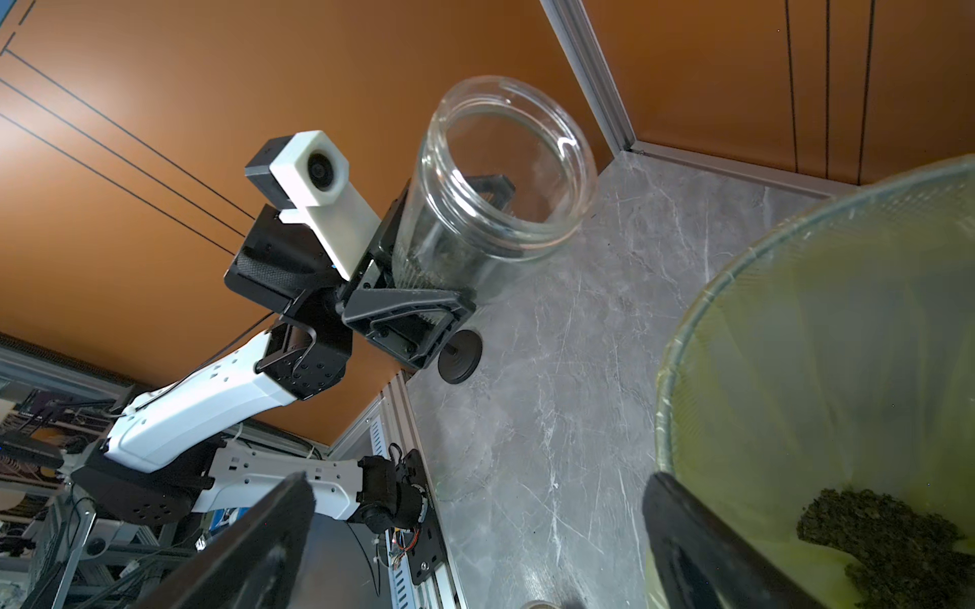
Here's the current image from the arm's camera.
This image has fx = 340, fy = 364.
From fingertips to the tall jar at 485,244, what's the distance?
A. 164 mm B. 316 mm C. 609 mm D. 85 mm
D. 85 mm
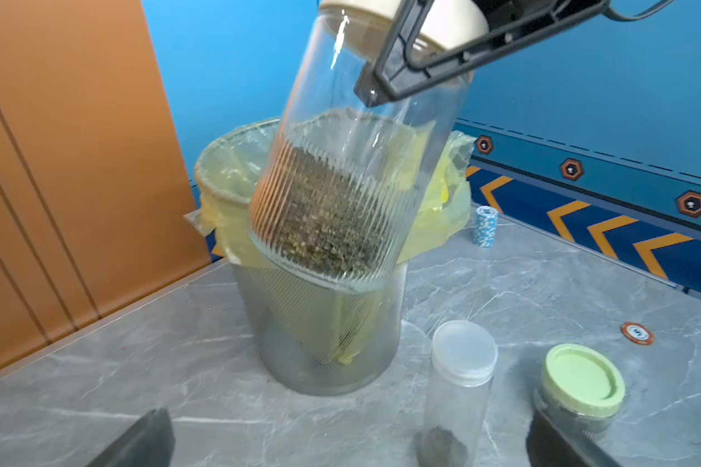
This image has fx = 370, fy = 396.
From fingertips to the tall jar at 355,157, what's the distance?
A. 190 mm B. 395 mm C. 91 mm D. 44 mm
C. 91 mm
